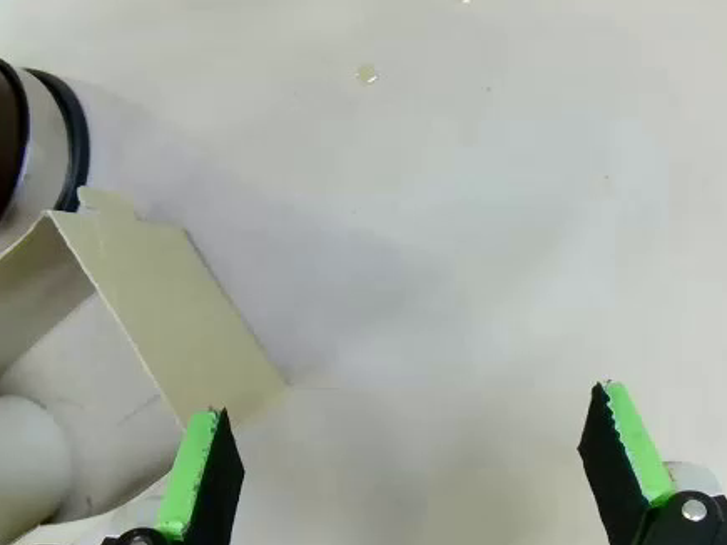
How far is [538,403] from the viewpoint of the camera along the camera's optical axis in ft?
0.751

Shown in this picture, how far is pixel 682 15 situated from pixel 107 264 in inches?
9.77

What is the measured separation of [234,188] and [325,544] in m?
0.156

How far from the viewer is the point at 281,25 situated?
25.2cm

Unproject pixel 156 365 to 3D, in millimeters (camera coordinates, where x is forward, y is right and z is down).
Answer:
(159, -57, 26)

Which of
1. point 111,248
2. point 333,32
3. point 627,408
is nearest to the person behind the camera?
point 627,408

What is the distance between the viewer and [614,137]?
228 millimetres

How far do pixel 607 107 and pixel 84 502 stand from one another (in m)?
0.294

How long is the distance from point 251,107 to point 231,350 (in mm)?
105

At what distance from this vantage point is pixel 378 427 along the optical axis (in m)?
0.238

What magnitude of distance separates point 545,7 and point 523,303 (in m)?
0.126

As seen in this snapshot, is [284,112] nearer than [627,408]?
No

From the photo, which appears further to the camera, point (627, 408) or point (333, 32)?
point (333, 32)

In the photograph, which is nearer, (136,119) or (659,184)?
(659,184)

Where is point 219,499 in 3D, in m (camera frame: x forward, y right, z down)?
(0.117, -0.030, 0.047)

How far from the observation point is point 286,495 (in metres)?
0.243

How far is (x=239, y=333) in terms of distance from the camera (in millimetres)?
234

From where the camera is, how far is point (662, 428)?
0.721 feet

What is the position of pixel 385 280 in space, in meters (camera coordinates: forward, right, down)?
(0.240, 0.009, 0.003)

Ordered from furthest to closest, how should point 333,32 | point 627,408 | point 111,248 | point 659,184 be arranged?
point 333,32 → point 659,184 → point 111,248 → point 627,408

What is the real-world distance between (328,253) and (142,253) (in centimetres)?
7.7

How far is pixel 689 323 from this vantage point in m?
0.220

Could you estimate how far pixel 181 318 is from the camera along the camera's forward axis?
194mm
